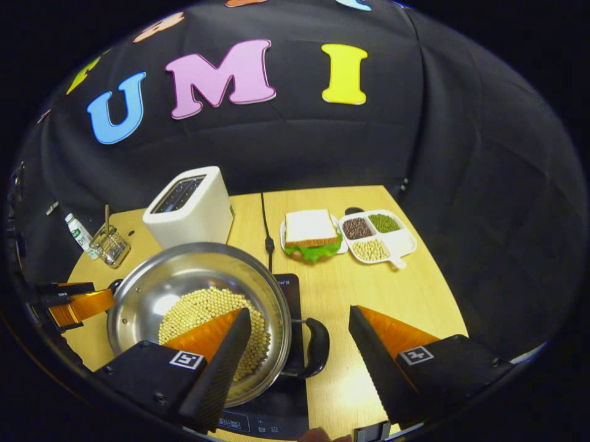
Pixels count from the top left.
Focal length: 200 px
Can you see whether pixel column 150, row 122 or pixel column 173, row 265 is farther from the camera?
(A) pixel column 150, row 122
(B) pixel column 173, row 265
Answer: A
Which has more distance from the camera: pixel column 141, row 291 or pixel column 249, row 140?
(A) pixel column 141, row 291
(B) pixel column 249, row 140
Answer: B
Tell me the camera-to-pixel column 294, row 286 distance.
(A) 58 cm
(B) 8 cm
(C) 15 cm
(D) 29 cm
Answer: D
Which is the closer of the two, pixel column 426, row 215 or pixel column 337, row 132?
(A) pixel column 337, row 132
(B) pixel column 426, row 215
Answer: A
